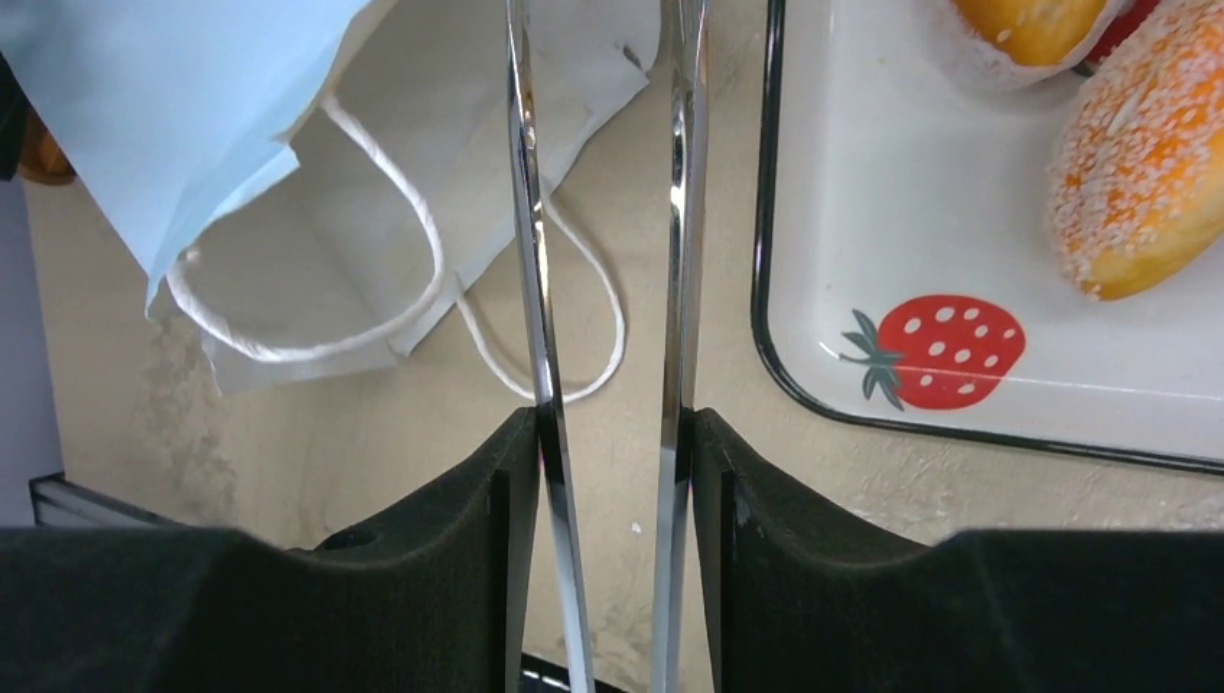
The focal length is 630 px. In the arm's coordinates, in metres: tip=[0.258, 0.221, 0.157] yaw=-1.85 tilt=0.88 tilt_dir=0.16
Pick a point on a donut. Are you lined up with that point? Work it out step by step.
Donut: at (1136, 169)
Spot straight below the gripper: (757, 359)
Offset right in the picture: about 0.113 m
Offset up in the picture: about 0.063 m
Picture right, in the arm's axes = (cos(yaw), sin(yaw)) = (cos(-1.85), sin(-1.85)) = (-0.276, -0.961)
Picture up, in the arm's axes = (-sin(yaw), cos(yaw)) = (0.961, -0.276)
Move = offset right * picture right + offset up * picture up = 0.113 * (-0.276, -0.961) + 0.063 * (0.961, -0.276) = (0.029, -0.126) m
Target = tip + move = (0.258, 0.221) + (0.029, -0.126) = (0.287, 0.095) m
Distance to move = sqrt(0.029^2 + (-0.126)^2) = 0.129 m
Lined up (within 0.02 m)? 0.129 >= 0.02, so no
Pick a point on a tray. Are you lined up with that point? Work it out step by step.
Tray: at (902, 173)
Spot straight below the gripper: (757, 359)
Offset right in the picture: about 0.052 m
Offset up in the picture: about 0.073 m
Picture right, in the arm's axes = (cos(yaw), sin(yaw)) = (cos(-1.85), sin(-1.85)) = (-0.276, -0.961)
Picture up, in the arm's axes = (-sin(yaw), cos(yaw)) = (0.961, -0.276)
Move = offset right * picture right + offset up * picture up = 0.052 * (-0.276, -0.961) + 0.073 * (0.961, -0.276) = (0.056, -0.070) m
Target = tip + move = (0.258, 0.221) + (0.056, -0.070) = (0.314, 0.151) m
Distance to move = sqrt(0.056^2 + (-0.070)^2) = 0.090 m
Lined up (within 0.02 m)? 0.090 >= 0.02, so no
